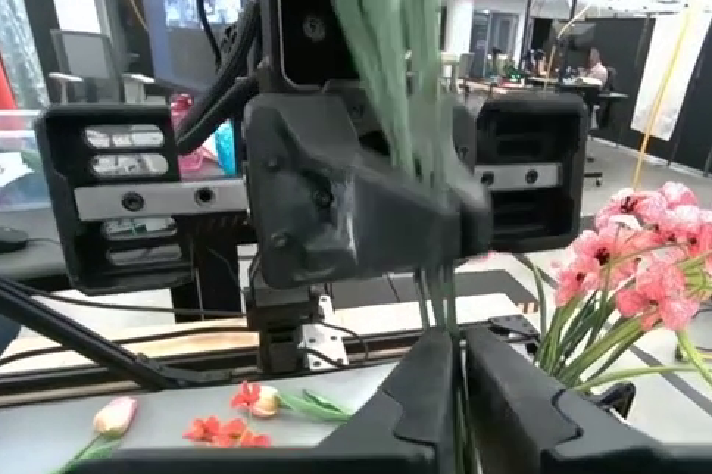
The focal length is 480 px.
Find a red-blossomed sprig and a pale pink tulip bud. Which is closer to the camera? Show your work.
Red-blossomed sprig: pixel (646, 265), depth ≈ 23.4 cm
Pale pink tulip bud: pixel (114, 418), depth ≈ 51.4 cm
Comparison: 23.4 < 51.4
Closer to the camera: red-blossomed sprig
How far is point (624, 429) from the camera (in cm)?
6.3
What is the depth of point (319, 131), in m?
0.139
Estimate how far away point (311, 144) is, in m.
0.136
